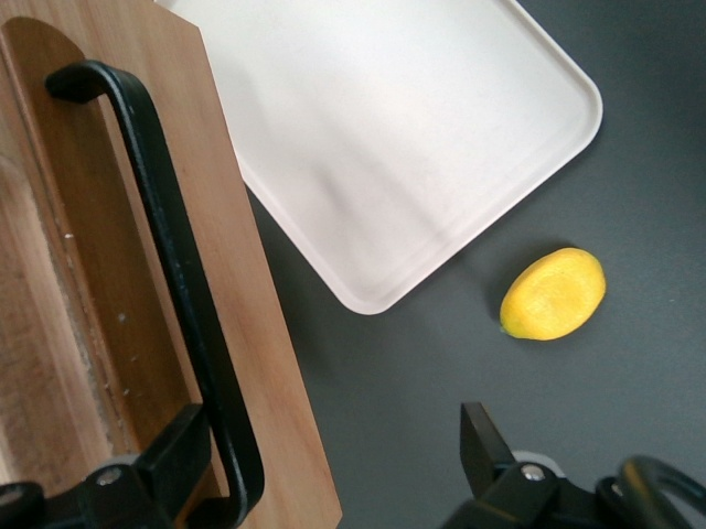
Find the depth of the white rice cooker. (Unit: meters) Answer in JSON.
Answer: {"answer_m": null}
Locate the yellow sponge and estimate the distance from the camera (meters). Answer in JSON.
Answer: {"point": null, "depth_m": null}
How far do you reckon the lemon at (555, 293) is from the spot at pixel (385, 333), in meters? Answer in JSON.
Answer: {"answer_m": 0.151}
